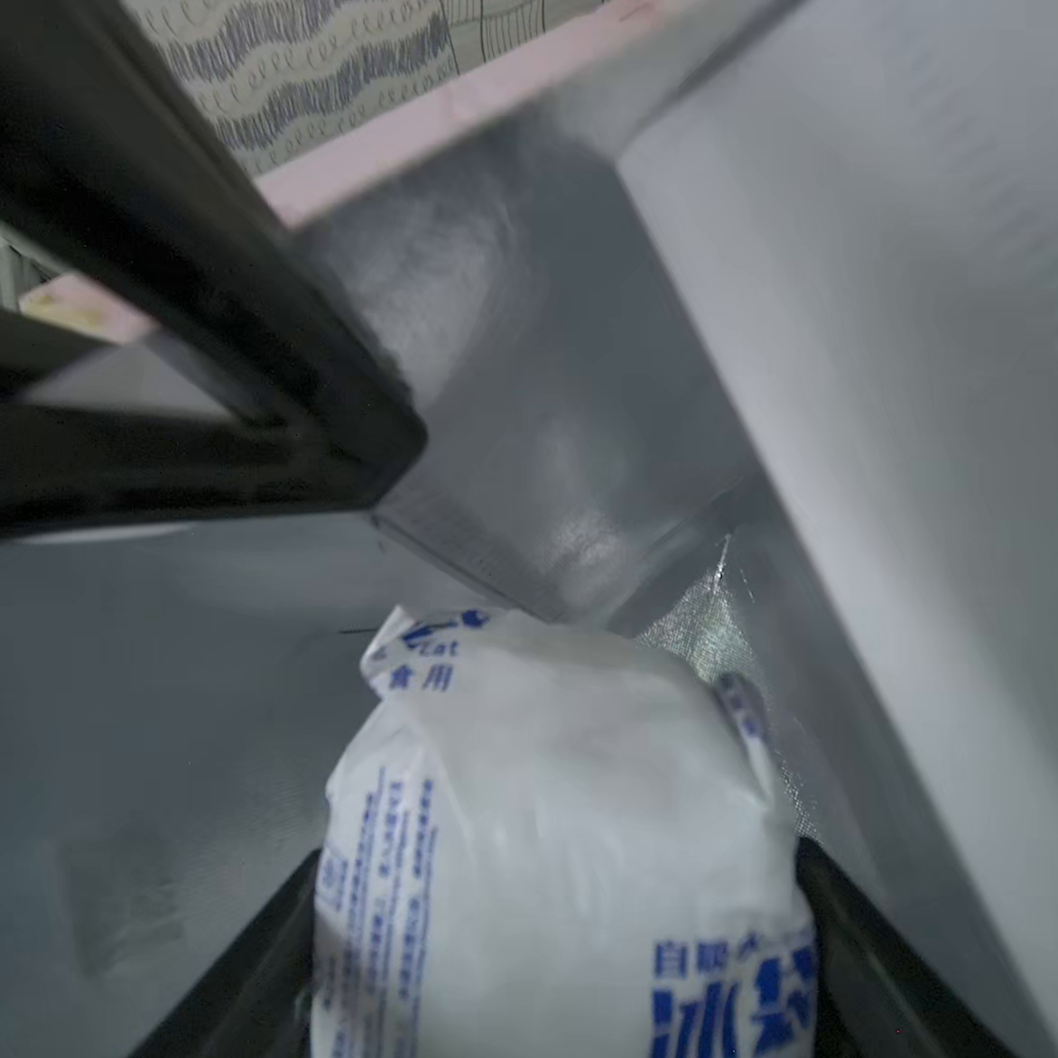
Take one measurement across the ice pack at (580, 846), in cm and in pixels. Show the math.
Real size ≈ 5.6 cm
Opposite edges: (323, 846), (797, 846)
Size in the image = 797 - 323 = 474 px
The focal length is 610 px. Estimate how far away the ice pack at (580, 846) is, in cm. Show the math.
Distance = focal length * real size / size in the image = 610 * 5.6 / 474 = 7.2 cm
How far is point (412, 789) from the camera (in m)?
0.071
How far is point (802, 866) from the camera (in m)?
0.087
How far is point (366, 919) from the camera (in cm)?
6.8
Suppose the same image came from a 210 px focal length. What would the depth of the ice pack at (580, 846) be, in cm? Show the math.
Distance = focal length * real size / size in the image = 210 * 5.6 / 474 = 2.5 cm
